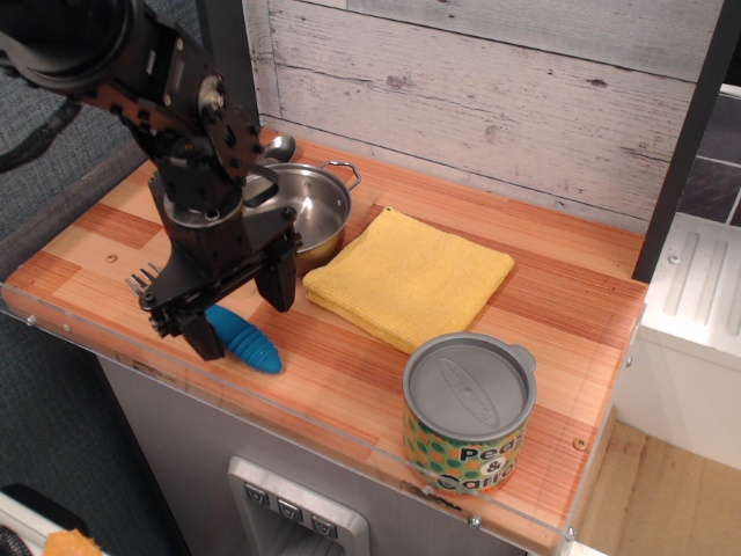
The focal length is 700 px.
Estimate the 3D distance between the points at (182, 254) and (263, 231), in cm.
4.7
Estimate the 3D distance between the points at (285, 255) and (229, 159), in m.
0.094
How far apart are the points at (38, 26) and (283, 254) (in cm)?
21.9
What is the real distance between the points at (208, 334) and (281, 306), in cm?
5.8
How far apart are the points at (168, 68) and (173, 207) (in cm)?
9.7
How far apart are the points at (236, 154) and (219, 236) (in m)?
0.051
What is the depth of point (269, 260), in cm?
41.5
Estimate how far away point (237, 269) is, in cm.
38.9
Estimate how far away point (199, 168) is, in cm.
32.7
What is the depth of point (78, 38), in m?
0.217
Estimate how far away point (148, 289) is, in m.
0.379
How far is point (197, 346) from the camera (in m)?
0.403
